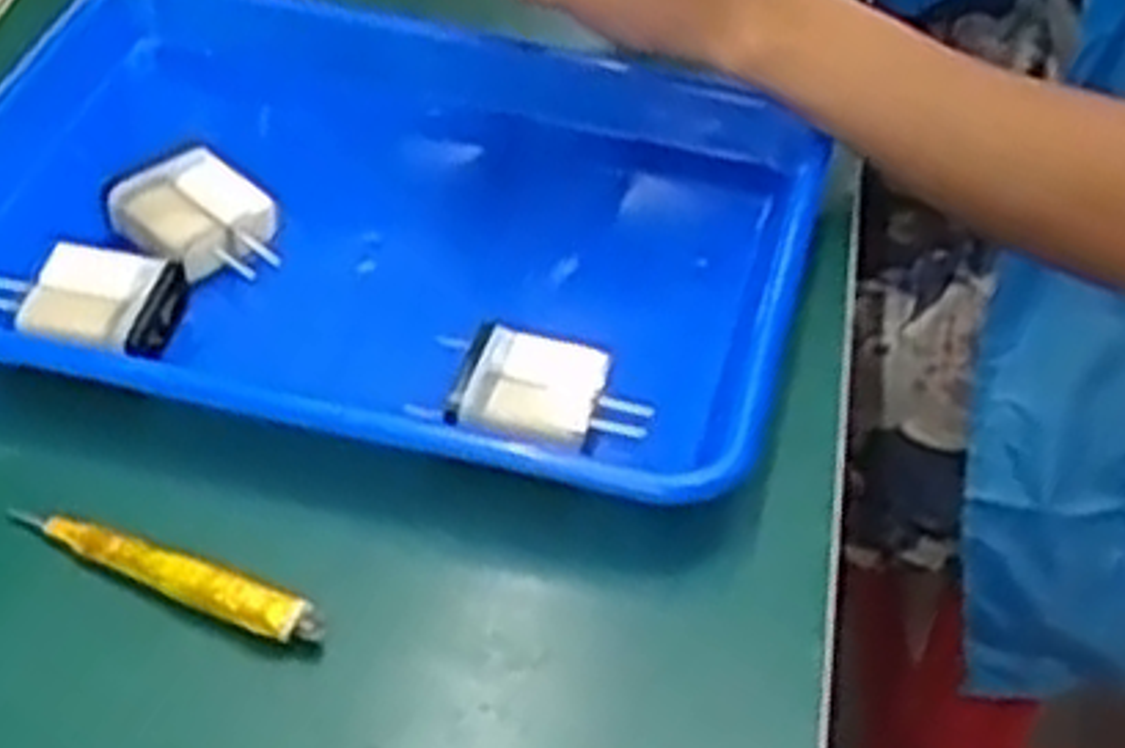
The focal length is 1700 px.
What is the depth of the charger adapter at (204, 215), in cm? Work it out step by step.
Opposite edges: (107, 215), (279, 215)
Real span parallel to the image plane ≈ 6.7 cm
Span in pixels = 279 − 107 = 172 px
Distance = focal length × real span ÷ span in pixels = 1700 × 6.7 ÷ 172 = 66.2 cm
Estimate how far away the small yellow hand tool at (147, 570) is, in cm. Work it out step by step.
Opposite edges: (11, 510), (323, 633)
Real span parallel to the image plane ≈ 10.9 cm
Span in pixels = √((323 − 11)² + (633 − 510)²) = 335 px
Distance = focal length × real span ÷ span in pixels = 1700 × 10.9 ÷ 335 = 55.3 cm
